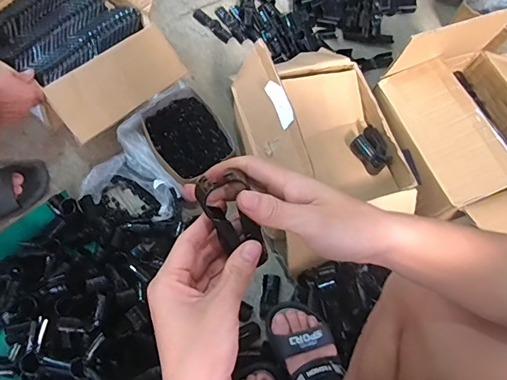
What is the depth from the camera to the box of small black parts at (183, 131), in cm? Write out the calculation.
Opposite edges: (164, 104), (206, 171)
Physical span parallel to the image plane ≈ 17.7 cm
Apparent span = √((206 - 164)² + (171 - 104)²) = 79 px
Focal length ≈ 420 px
Distance = focal length · physical span / apparent span = 420 · 17.7 / 79 = 94.1 cm
